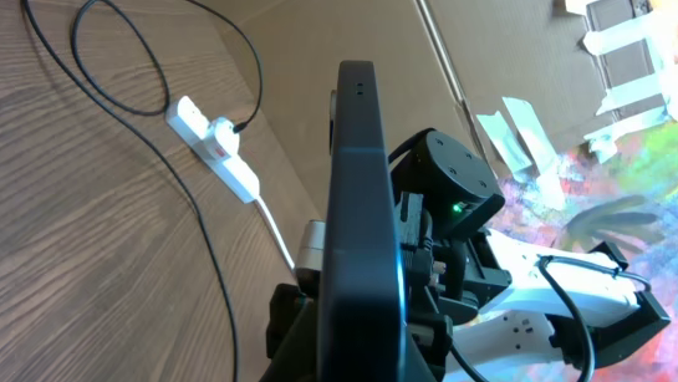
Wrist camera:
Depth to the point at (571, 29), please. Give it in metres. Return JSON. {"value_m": 0.85}
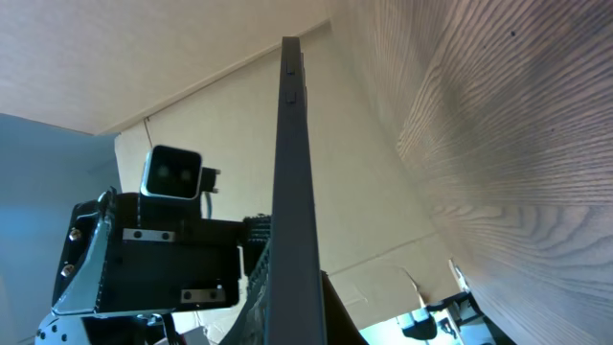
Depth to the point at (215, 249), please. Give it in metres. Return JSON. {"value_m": 0.25}
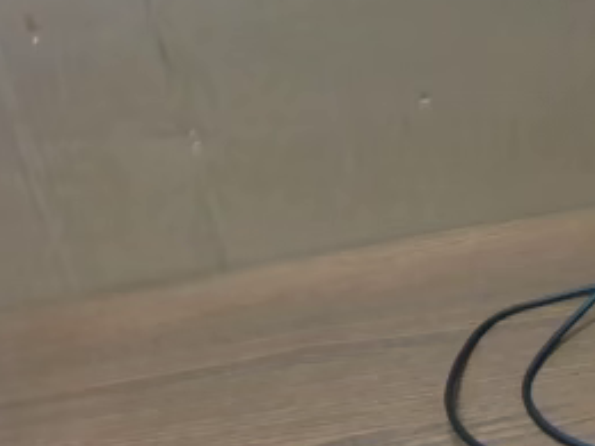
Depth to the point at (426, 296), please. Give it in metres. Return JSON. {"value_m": 0.53}
